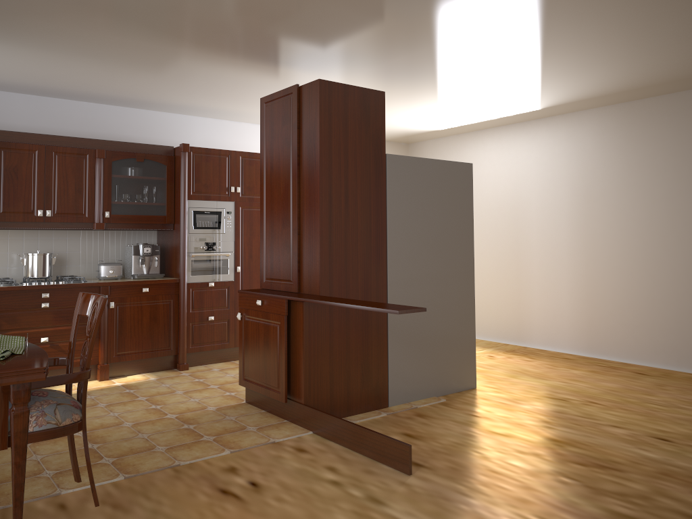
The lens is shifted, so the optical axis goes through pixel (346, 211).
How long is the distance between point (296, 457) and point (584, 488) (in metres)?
1.43

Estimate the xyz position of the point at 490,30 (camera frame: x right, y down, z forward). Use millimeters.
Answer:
(903, -1127, 3720)

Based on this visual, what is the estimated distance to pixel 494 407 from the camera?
4.10 meters

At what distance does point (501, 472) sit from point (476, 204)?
442cm

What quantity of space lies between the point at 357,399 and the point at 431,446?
2.36 feet

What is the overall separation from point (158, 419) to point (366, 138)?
2.29 metres

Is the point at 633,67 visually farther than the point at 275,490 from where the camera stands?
Yes

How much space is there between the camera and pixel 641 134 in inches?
218

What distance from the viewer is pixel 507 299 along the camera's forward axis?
22.0 feet

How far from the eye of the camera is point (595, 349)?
230 inches

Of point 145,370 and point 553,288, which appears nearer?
point 145,370

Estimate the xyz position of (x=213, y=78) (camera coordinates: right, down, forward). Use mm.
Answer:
(-1051, -1063, 4750)

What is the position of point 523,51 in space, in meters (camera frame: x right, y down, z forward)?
(1.22, -1.11, 4.12)

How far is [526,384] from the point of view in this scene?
475 centimetres

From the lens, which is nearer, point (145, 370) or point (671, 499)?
point (671, 499)

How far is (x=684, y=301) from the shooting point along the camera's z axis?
522 centimetres

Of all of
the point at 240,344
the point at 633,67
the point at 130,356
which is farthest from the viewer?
the point at 130,356

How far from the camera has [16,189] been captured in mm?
4742

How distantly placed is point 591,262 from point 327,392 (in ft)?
11.1

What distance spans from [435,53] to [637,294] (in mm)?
3124

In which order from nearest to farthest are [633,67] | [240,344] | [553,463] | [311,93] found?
[553,463] < [311,93] < [240,344] < [633,67]

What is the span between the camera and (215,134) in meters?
6.32

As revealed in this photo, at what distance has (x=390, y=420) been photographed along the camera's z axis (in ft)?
12.5
